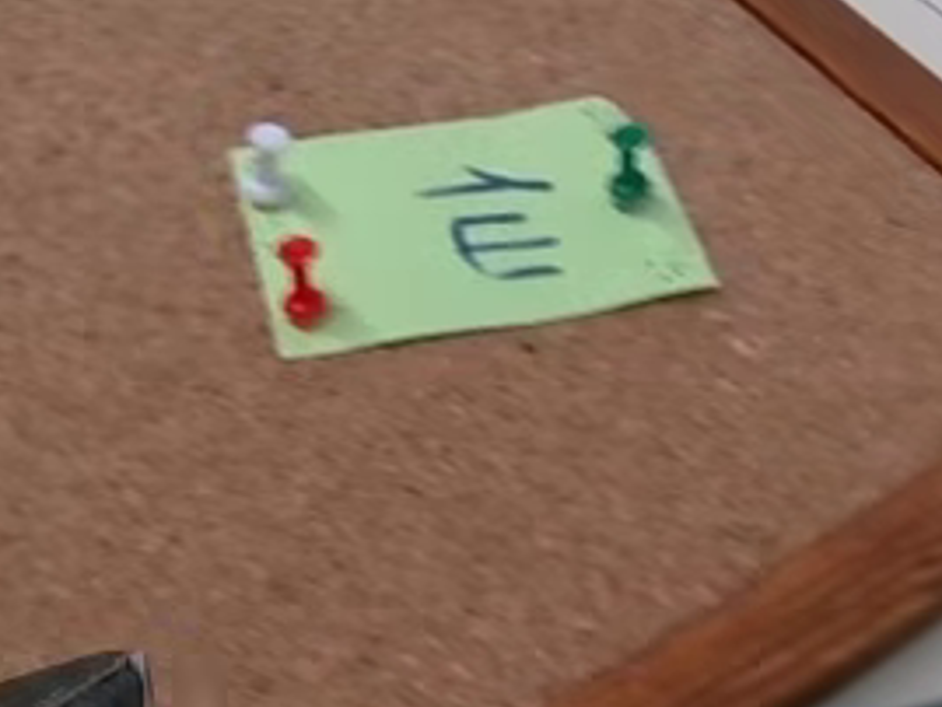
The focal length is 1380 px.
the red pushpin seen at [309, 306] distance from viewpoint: 22.6 centimetres.
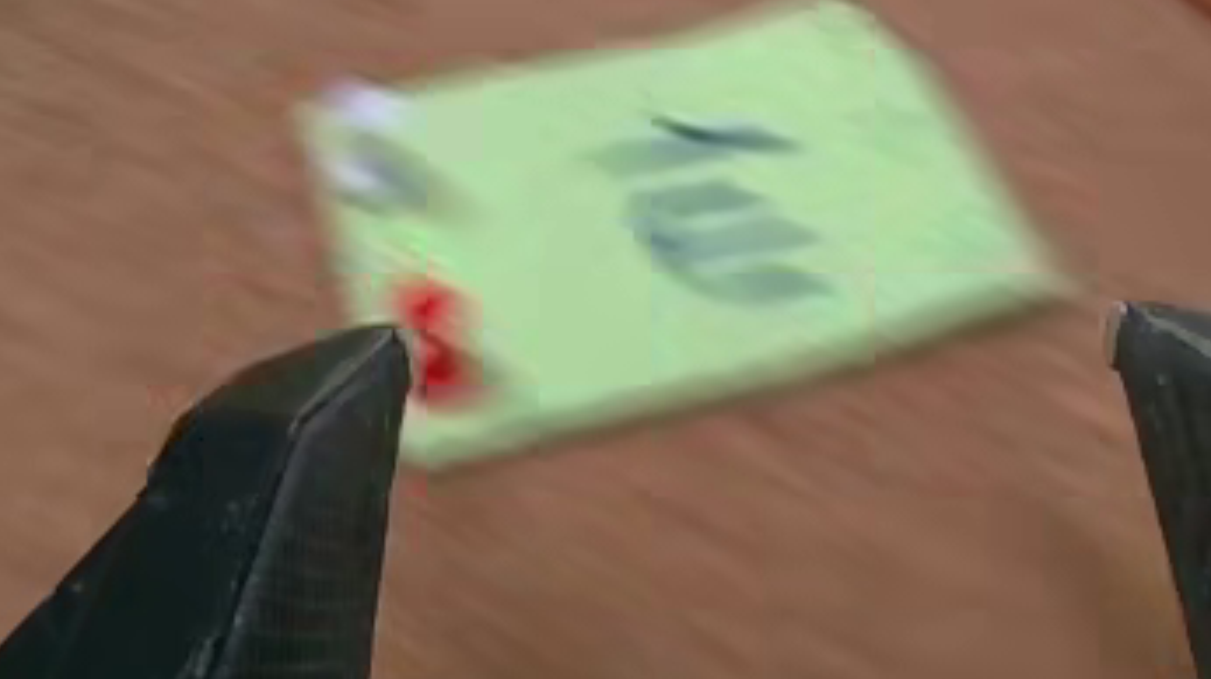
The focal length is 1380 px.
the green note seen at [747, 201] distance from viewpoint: 16.9 centimetres.
